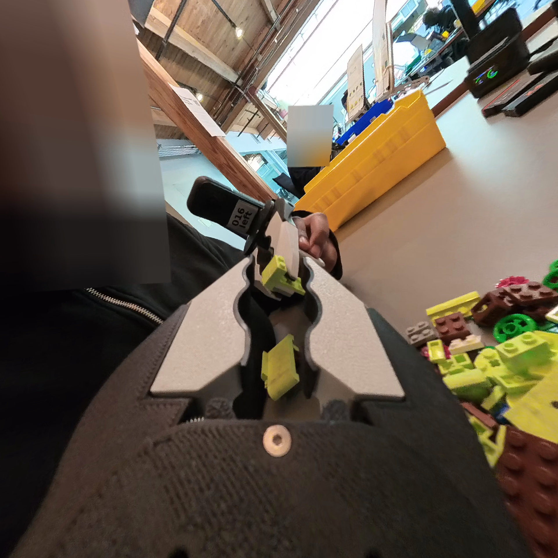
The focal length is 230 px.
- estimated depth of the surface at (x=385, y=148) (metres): 0.41
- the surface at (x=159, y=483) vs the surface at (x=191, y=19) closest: surface at (x=159, y=483)
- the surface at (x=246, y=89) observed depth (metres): 4.84
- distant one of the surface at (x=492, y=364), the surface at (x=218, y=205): surface at (x=218, y=205)
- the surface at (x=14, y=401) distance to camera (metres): 0.15
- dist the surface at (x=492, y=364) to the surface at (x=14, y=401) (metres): 0.29
